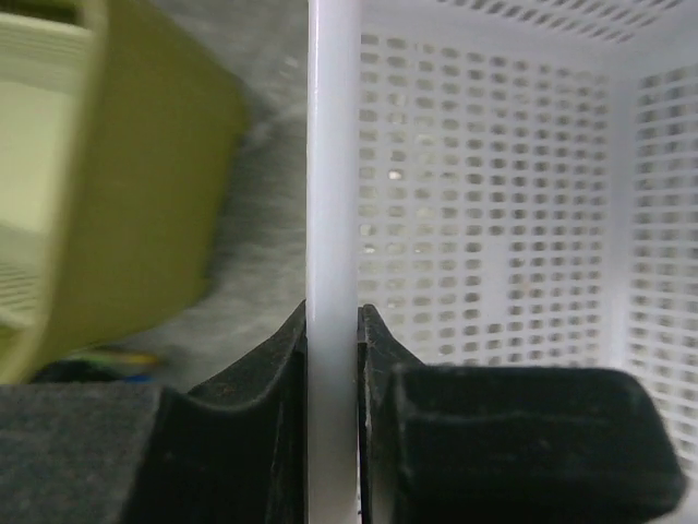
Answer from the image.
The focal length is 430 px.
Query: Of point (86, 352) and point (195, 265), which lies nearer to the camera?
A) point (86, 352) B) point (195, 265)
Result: B
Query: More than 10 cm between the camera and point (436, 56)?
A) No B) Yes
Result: B
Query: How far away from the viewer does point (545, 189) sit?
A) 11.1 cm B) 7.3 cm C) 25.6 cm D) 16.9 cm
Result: C
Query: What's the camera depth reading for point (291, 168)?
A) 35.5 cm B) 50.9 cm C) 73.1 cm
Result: A
